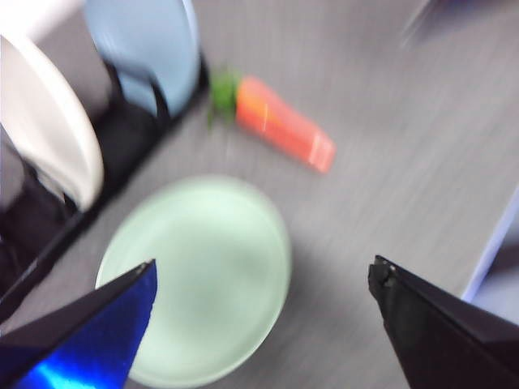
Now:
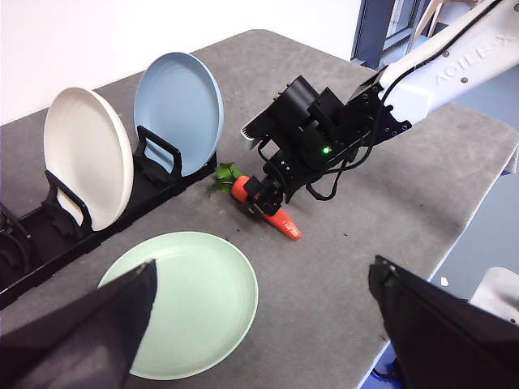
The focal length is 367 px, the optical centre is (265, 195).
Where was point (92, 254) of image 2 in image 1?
[91, 234]
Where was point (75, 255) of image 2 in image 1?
[72, 239]
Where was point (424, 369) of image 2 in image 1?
on the gripper
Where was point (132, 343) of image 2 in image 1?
on the gripper
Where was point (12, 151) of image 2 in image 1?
out of view
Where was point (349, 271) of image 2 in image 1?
[405, 198]
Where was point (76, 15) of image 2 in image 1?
out of view
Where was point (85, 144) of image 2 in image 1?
[40, 105]
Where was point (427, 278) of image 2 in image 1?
out of view
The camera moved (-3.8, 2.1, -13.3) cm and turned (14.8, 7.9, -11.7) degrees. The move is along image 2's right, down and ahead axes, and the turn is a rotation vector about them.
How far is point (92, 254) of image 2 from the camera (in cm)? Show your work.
Match in image 1: (91, 234)
Lens distortion: small
Corrected for the turn = (91, 234) rotated by (-14.8, -7.9, 11.7) degrees = (-3, 294)
Disparity in x = -3 - 92 = -95 px
Pixels from centre = -3 - 265 = -268 px
Depth = (focal length * move right - pixels from centre * move ahead) / disparity = (367 * (-3.8) - (-268) * (-13.3)) / (-95) = (-1394.6 - 3564.4) / (-95) = -4959 / (-95) = 52.2 cm
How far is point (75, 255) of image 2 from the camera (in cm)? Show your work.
Match in image 1: (72, 239)
Lens distortion: small
Corrected for the turn = (72, 239) rotated by (-14.8, -7.9, 11.7) degrees = (-28, 296)
Disparity in x = -28 - 75 = -103 px
Pixels from centre = -28 - 265 = -293 px
Depth = (focal length * move right - pixels from centre * move ahead) / disparity = (367 * (-3.8) - (-293) * (-13.3)) / (-103) = (-1394.6 - 3896.9) / (-103) = -5291.5 / (-103) = 51.4 cm
